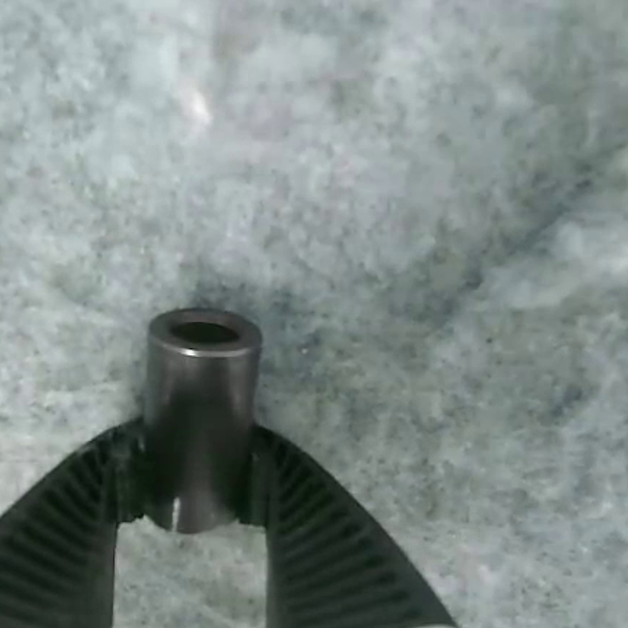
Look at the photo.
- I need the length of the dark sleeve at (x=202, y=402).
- Looks like 3.8 cm.
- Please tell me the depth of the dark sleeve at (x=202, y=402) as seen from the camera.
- Roughly 10.2 cm.
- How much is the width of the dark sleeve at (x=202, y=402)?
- I'd put it at 1.8 cm.
